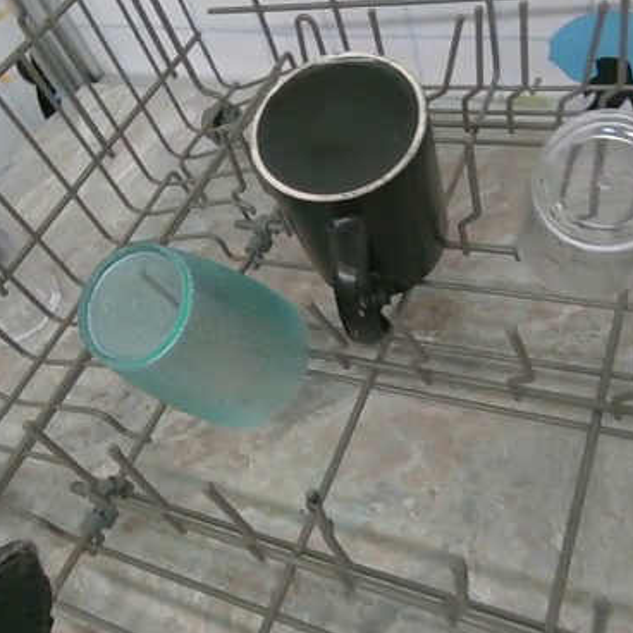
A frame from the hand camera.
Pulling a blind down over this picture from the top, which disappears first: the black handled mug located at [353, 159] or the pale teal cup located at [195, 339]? the black handled mug
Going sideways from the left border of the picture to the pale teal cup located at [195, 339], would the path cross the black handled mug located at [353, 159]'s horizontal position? no
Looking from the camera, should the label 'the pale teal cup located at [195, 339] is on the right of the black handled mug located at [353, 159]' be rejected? yes
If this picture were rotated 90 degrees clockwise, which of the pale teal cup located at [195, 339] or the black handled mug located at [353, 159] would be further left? the pale teal cup
